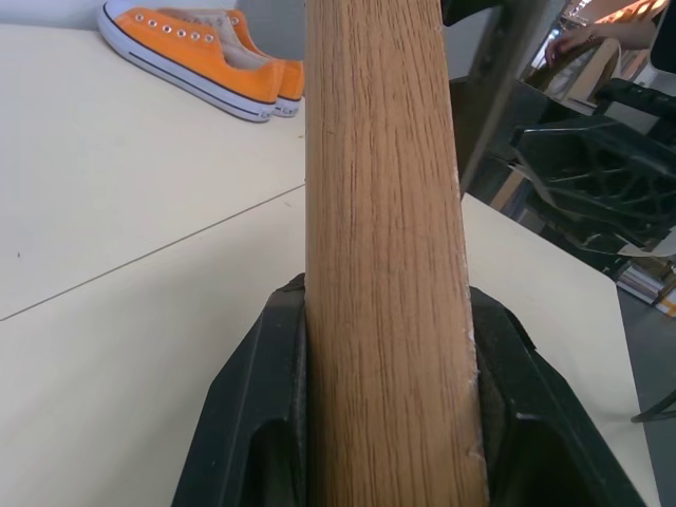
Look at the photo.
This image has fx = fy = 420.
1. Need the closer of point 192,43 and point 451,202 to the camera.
point 451,202
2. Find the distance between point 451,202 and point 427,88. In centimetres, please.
3
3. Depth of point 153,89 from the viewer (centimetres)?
50
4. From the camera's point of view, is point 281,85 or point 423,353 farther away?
point 281,85
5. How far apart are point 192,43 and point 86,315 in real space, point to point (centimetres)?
42
